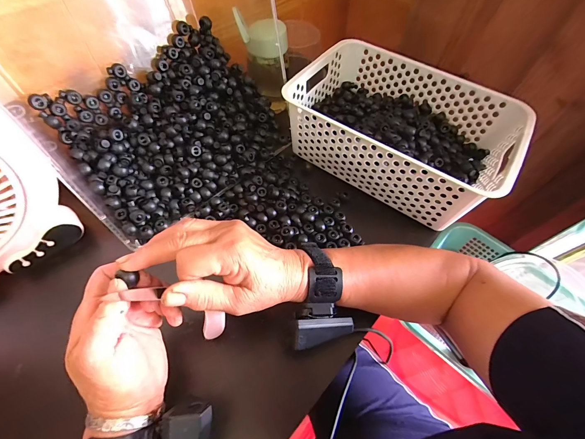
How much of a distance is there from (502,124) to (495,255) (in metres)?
0.333

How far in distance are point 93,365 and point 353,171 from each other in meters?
0.359

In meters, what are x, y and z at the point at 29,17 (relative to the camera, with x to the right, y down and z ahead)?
(-0.301, -0.231, 0.325)

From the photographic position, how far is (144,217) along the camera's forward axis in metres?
0.366

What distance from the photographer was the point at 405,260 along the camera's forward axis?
0.307 metres

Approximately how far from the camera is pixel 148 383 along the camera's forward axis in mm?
227

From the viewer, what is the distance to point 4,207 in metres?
0.309

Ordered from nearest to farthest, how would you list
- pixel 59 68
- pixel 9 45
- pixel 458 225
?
1. pixel 9 45
2. pixel 59 68
3. pixel 458 225

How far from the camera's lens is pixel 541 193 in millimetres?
713

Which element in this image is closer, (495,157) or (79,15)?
(79,15)

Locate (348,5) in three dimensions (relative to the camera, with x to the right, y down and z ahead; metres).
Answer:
(0.153, -0.586, 0.772)

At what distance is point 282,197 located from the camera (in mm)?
414

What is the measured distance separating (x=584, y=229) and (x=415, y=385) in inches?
22.54

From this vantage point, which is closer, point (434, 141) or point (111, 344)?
point (111, 344)

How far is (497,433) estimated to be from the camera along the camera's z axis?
8.69 inches

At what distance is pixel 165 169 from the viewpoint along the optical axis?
0.394 meters

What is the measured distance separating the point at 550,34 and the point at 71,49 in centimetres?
66.9

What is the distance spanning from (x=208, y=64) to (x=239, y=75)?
4.8cm

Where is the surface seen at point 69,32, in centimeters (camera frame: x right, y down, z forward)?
(-27.8, -23.4, 35.3)

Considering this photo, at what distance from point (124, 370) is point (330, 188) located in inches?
14.28

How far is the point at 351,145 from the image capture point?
375 mm

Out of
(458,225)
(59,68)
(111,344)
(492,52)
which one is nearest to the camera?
(111,344)
